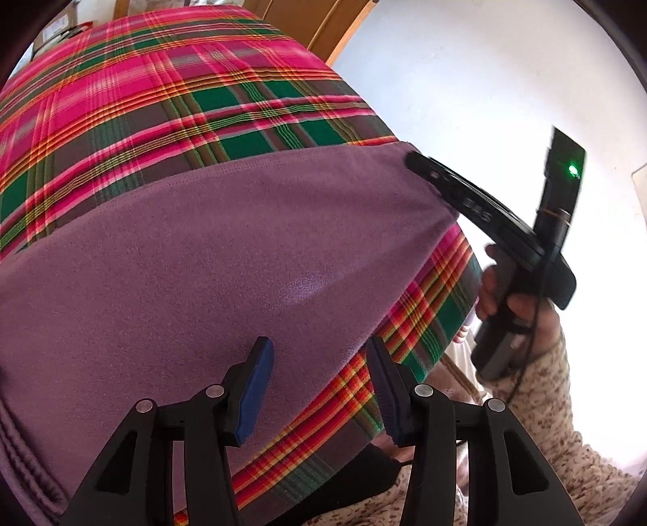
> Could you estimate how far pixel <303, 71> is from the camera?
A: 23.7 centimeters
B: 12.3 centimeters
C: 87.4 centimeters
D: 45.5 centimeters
A
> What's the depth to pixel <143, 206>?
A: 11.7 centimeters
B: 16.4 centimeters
A
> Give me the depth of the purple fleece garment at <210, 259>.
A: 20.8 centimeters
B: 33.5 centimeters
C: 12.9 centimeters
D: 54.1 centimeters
C
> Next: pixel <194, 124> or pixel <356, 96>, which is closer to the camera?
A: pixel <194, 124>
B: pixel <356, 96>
A
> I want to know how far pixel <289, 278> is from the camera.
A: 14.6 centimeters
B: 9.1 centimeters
A
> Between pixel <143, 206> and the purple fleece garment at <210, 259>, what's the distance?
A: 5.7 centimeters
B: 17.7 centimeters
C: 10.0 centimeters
A
